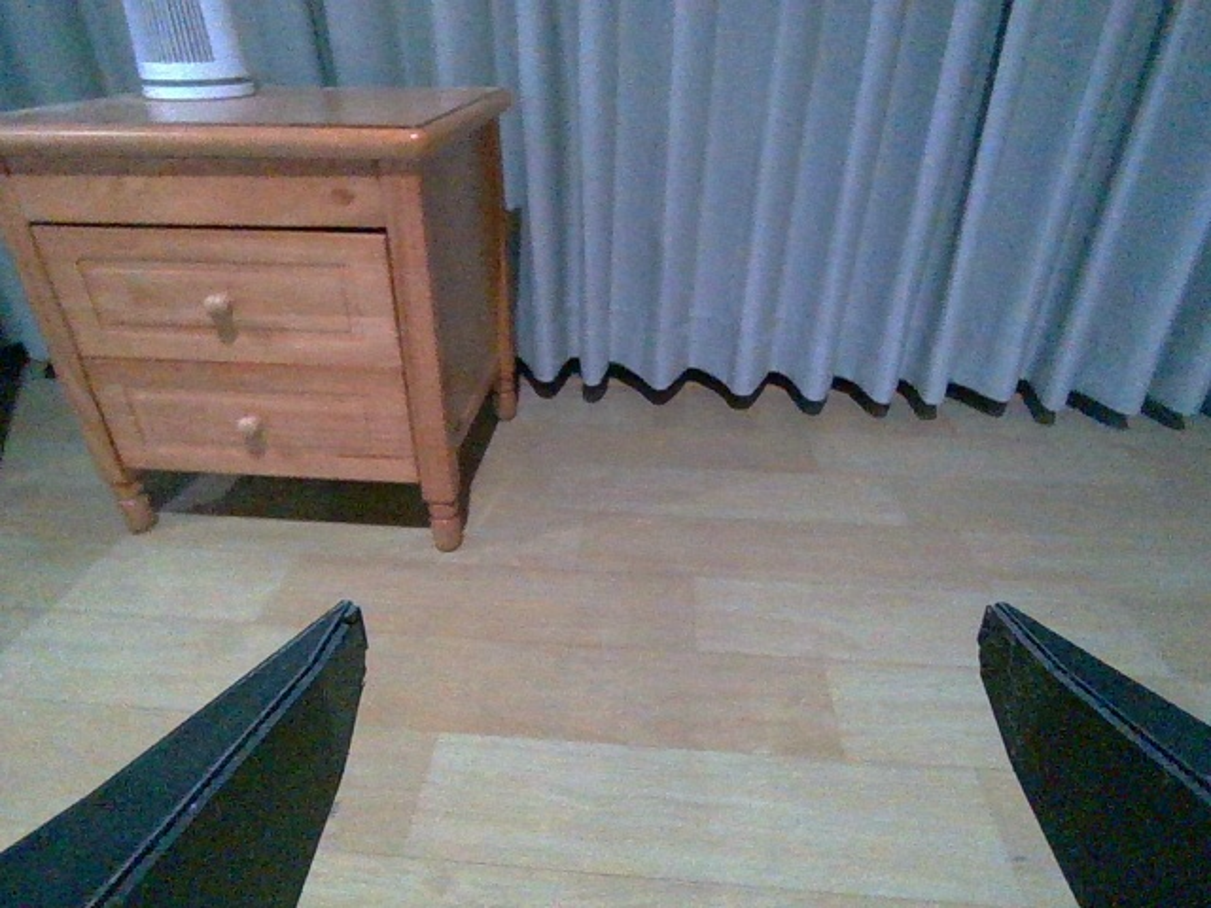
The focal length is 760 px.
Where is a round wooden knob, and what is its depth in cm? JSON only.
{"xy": [216, 303], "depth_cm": 77.2}
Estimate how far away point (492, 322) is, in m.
1.098
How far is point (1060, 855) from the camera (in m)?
0.086
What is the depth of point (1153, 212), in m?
1.013
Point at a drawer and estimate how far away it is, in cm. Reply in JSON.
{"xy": [157, 294], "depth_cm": 77.2}
